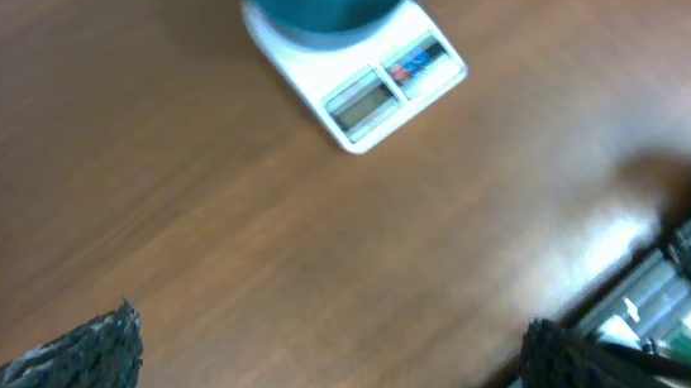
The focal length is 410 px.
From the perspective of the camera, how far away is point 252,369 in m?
0.383

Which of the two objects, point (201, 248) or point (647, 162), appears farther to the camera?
point (647, 162)

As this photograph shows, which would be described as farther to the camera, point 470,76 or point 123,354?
point 470,76

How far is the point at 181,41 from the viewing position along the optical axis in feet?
1.429

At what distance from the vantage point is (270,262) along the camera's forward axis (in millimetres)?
400

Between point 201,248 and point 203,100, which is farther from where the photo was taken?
point 203,100

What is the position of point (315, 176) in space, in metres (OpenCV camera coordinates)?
(-0.030, -0.018, 0.417)

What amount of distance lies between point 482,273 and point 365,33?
25.2cm

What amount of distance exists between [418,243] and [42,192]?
37.9cm

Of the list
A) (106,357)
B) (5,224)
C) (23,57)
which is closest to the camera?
(106,357)

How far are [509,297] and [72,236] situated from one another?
0.433 meters

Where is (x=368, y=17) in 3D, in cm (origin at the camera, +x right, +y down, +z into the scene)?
(2.0, -15.4, 35.7)

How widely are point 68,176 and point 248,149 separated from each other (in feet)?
0.599

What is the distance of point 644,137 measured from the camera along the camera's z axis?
0.439 m

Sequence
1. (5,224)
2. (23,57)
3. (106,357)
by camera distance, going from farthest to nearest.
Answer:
(23,57) > (5,224) > (106,357)

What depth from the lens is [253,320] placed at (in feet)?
1.281

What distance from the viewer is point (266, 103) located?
1.402ft

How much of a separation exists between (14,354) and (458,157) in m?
0.470

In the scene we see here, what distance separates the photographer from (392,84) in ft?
1.366

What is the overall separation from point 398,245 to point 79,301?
1.025ft

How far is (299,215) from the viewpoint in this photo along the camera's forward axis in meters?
0.409

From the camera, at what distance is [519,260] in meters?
0.411

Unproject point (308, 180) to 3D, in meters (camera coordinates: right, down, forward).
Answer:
(-0.038, -0.014, 0.415)
